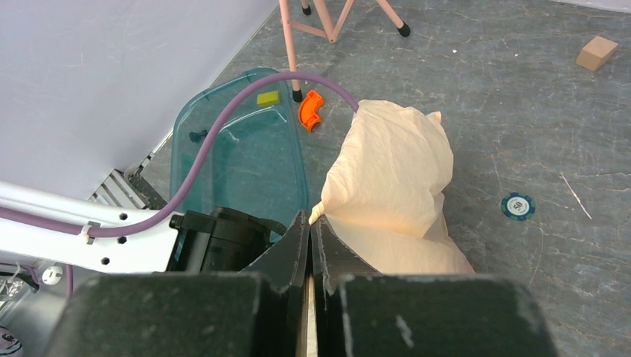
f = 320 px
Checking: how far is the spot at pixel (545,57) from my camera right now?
around 51.1 cm

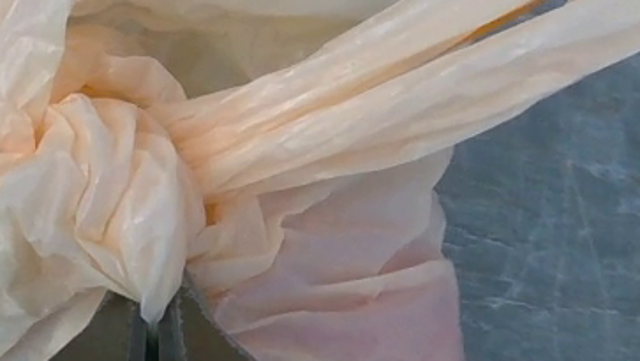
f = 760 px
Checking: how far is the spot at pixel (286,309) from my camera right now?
around 16.0 cm

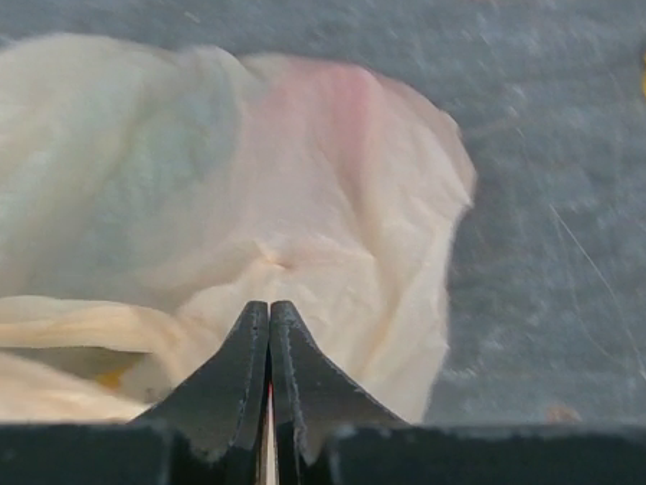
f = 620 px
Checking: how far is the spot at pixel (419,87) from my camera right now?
around 40.1 cm

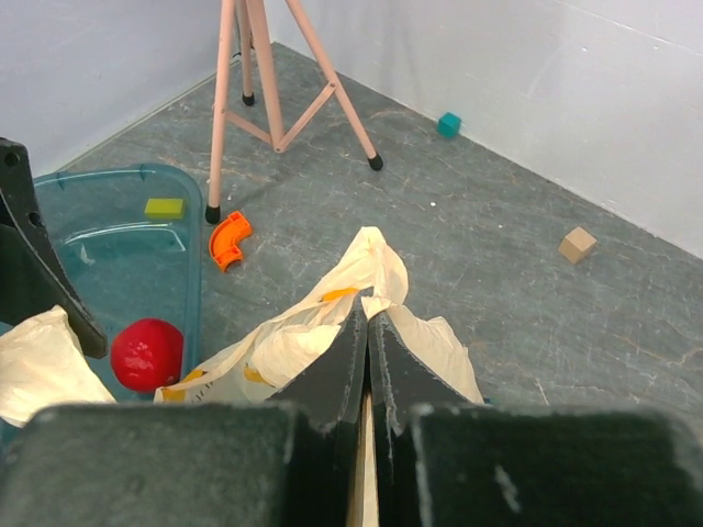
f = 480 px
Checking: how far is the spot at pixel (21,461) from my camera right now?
around 3.3 cm

